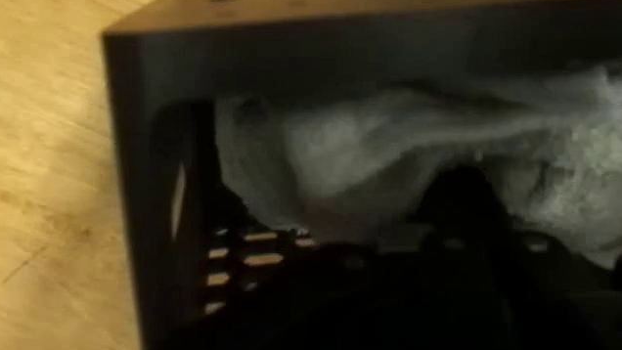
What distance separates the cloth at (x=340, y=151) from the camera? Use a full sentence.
The camera's distance to the cloth at (x=340, y=151) comes out to 15.3 cm.
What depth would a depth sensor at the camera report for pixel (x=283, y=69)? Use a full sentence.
From where the picture was taken, pixel (x=283, y=69) is about 10.7 cm away.
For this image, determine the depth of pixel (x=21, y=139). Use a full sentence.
From the viewpoint of this photo, pixel (x=21, y=139) is 23.0 cm away.
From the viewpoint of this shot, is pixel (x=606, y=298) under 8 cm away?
Nope.
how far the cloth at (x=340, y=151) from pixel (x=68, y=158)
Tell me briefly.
The cloth at (x=340, y=151) and pixel (x=68, y=158) are 11.7 cm apart.
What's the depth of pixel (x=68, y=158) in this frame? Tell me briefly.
Pixel (x=68, y=158) appears at a camera distance of 23.4 cm.
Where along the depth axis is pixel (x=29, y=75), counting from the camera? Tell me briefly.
Pixel (x=29, y=75) lies at roughly 22.5 cm from the camera.
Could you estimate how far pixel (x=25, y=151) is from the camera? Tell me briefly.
The distance from the camera to pixel (x=25, y=151) is 23.2 cm.
